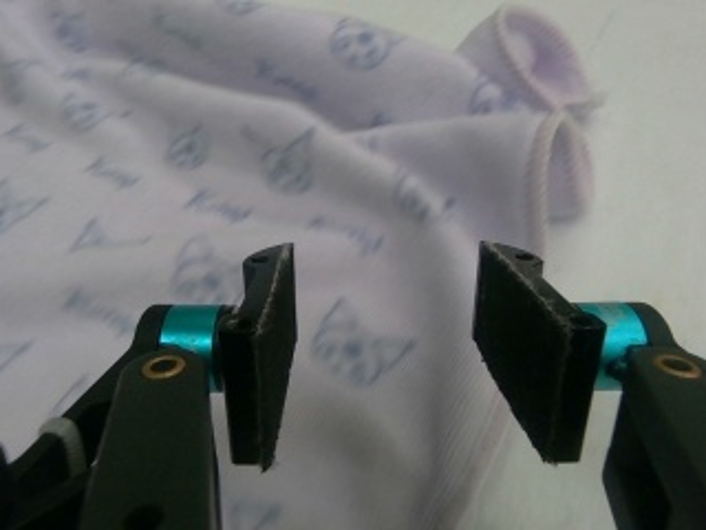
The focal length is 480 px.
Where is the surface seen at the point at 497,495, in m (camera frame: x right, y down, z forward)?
(0.036, 0.058, 0.120)

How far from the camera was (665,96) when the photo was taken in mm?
200

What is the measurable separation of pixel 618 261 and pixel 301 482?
119mm

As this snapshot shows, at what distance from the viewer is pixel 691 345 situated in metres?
0.140

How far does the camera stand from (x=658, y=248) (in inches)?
6.26

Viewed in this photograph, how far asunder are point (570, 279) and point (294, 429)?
3.81 inches

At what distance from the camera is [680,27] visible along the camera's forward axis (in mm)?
226

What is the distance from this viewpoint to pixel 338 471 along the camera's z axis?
0.387 feet

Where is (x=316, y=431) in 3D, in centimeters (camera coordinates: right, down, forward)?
(-1.0, 4.6, 13.1)

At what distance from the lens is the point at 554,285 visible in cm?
15.3

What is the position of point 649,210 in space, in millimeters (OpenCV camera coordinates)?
(102, -19, 167)

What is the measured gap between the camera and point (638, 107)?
0.647ft

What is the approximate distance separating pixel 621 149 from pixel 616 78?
0.144 ft

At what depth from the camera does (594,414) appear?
0.384ft

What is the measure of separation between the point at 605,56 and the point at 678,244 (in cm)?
10.4

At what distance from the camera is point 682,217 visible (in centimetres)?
16.5

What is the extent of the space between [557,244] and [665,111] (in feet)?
0.279

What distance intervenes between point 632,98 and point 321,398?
17.6 centimetres
